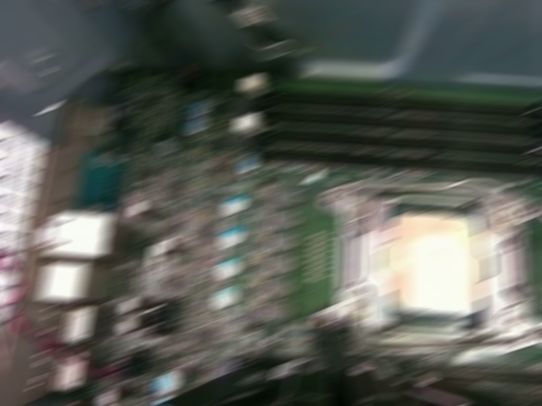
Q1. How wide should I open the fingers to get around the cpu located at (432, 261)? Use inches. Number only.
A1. 1.8

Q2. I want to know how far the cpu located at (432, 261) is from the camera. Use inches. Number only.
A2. 6.7

